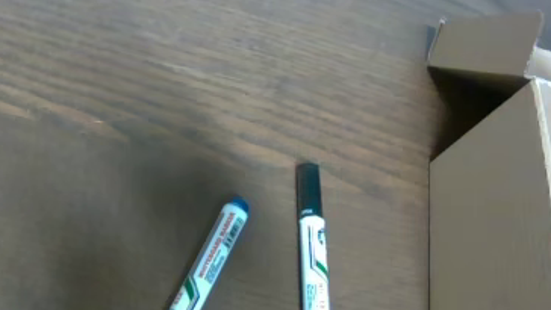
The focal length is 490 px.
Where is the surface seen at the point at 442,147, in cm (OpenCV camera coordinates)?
(12.3, -0.5, 39.1)

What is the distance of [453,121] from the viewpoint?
408 mm

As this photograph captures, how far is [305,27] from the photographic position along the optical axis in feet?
1.346

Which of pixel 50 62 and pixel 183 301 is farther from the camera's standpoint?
pixel 50 62

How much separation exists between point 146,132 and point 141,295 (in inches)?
4.26

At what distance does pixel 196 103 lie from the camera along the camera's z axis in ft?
1.120

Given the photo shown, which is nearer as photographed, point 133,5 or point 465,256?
point 465,256

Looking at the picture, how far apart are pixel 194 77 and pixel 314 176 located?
0.363 ft

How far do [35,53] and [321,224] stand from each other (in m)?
0.223

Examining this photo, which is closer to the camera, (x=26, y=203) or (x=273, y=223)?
(x=26, y=203)

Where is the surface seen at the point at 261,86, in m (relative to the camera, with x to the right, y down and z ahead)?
(-0.012, -0.050, 0.366)

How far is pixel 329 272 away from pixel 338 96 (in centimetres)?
14.0

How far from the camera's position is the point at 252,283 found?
0.291m

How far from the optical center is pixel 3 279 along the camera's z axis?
0.245 meters

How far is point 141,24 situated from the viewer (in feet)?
1.185

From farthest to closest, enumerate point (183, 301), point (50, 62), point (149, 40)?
1. point (149, 40)
2. point (50, 62)
3. point (183, 301)

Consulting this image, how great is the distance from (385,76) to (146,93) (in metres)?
0.192

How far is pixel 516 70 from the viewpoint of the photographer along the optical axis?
319 mm

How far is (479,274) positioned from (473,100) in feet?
0.613

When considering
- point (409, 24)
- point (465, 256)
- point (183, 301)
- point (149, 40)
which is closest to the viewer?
point (183, 301)

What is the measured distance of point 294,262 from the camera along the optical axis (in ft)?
1.005

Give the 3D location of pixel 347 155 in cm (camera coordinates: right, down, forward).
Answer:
(4.9, 0.0, 36.0)

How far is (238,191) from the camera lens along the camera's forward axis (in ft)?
1.043
